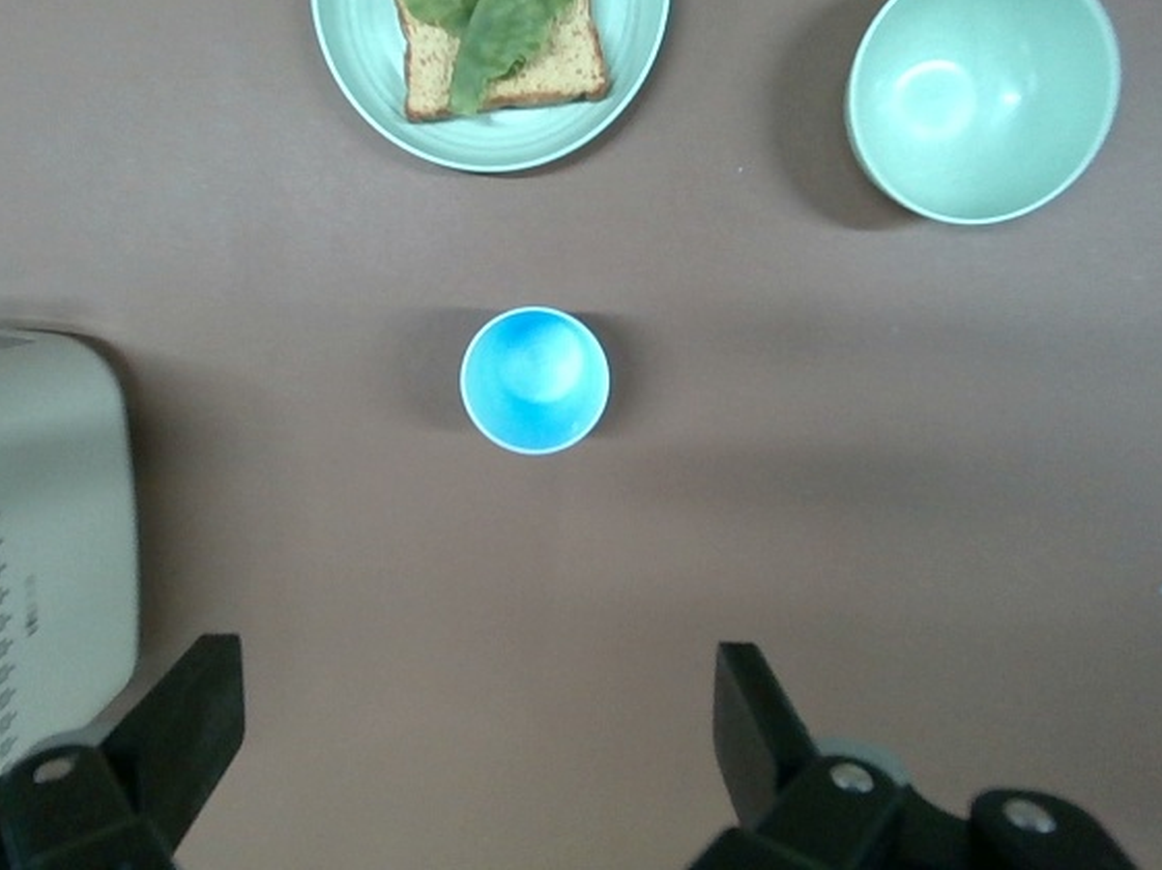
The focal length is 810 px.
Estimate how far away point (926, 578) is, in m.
0.509
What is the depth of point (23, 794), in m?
0.100
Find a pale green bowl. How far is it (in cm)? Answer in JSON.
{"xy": [982, 92], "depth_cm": 44.9}
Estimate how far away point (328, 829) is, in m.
0.558
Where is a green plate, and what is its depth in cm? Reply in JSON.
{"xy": [355, 19], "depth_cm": 45.7}
